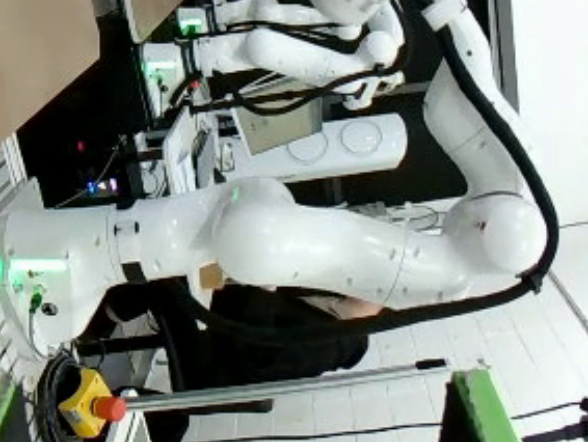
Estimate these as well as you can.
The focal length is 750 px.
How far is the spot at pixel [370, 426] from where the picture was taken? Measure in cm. Approximately 342.4 centimetres
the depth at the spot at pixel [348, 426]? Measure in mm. Approximately 3443 millimetres
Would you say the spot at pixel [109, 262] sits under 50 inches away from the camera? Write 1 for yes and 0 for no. 1
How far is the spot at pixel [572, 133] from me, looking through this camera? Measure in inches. Approximately 193.5 inches
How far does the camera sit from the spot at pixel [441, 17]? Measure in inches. Approximately 37.4 inches
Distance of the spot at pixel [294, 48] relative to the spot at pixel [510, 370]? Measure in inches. Approximately 92.8 inches
